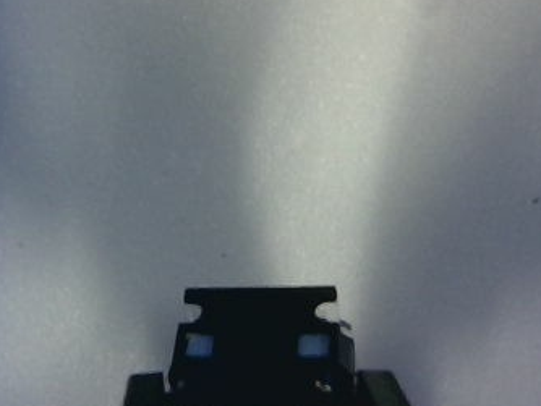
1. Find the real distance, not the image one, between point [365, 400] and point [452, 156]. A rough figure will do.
7cm
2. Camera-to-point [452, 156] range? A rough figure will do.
20cm
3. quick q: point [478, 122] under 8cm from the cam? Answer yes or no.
no
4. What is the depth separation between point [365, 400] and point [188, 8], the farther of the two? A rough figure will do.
3cm
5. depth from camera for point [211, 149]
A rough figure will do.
19cm
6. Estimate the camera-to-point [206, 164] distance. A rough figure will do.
20cm
